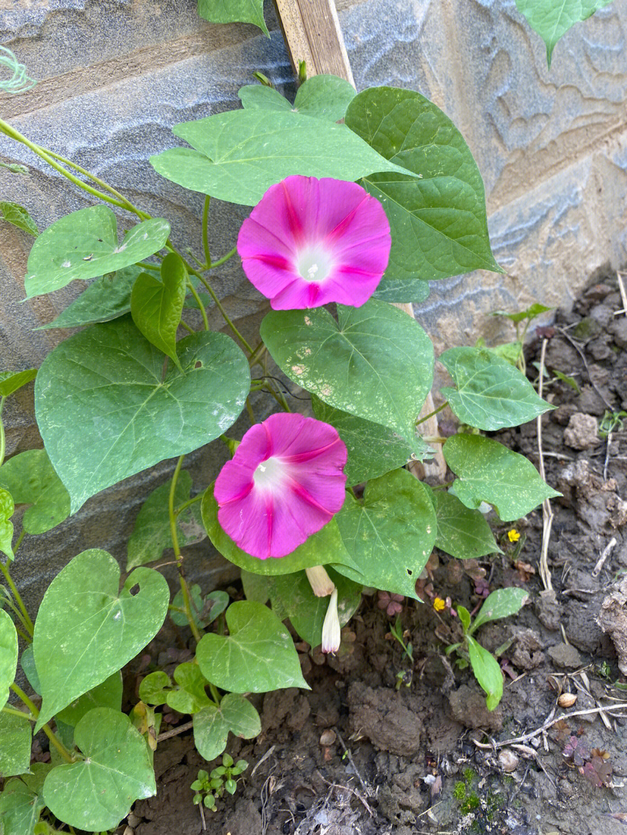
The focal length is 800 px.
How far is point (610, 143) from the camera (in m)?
0.61
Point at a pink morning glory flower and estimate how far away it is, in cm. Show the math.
Pixel: (316, 244)
Endpoints: (237, 249), (391, 239)
Apparent span = √((391 − 237)² + (249 − 239)²) = 154 px
Physical span ≈ 6.1 cm
Depth = focal length × physical span / apparent span = 800 × 6.1 / 154 = 31.7 cm
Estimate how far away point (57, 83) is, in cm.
35.0
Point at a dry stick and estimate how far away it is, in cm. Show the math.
Pixel: (546, 502)
Endpoints: (543, 339), (546, 589)
Apparent span = √((546 − 543)² + (589 − 339)²) = 250 px
Physical span ≈ 14.4 cm
Depth = focal length × physical span / apparent span = 800 × 14.4 / 250 = 46.1 cm
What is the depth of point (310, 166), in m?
0.30
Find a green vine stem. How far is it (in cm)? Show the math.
Pixel: (178, 550)
Endpoints: (179, 456), (196, 640)
Apparent span = √((196 − 179)² + (640 − 456)²) = 185 px
Physical span ≈ 8.7 cm
Depth = focal length × physical span / apparent span = 800 × 8.7 / 185 = 37.6 cm
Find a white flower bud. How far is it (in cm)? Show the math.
Pixel: (331, 626)
Endpoints: (330, 651), (334, 588)
Apparent span = √((334 − 330)² + (651 − 588)²) = 63 px
Physical span ≈ 2.9 cm
Depth = focal length × physical span / apparent span = 800 × 2.9 / 63 = 36.8 cm
